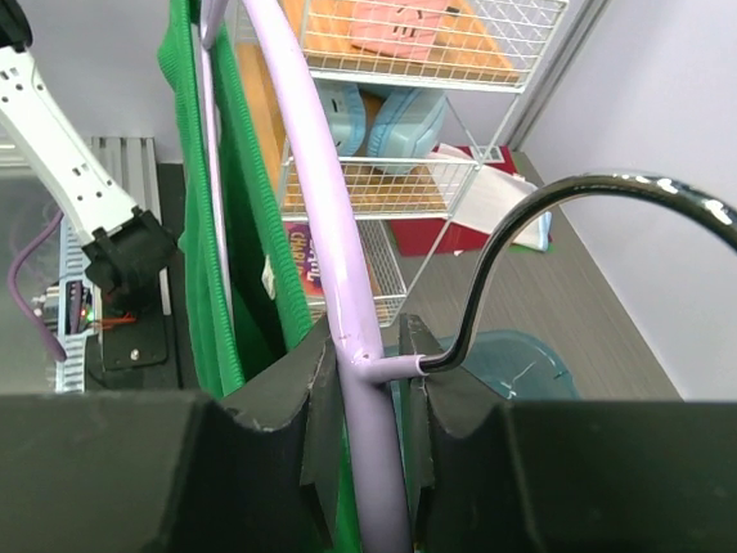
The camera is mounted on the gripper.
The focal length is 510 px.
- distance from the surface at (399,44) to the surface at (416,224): 19 inches.
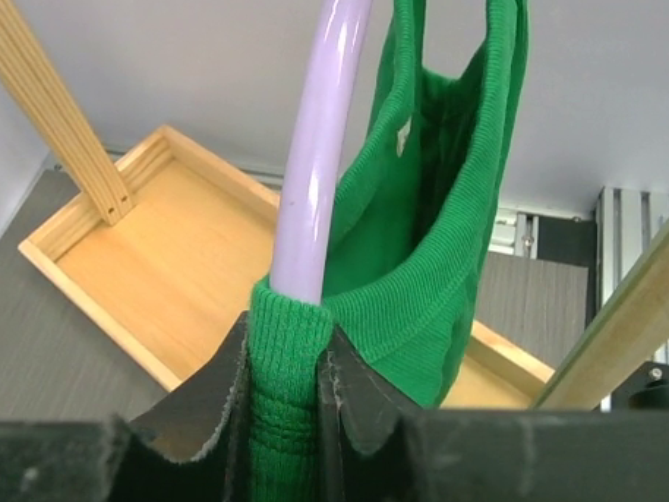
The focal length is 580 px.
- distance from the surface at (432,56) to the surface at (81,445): 24 inches.
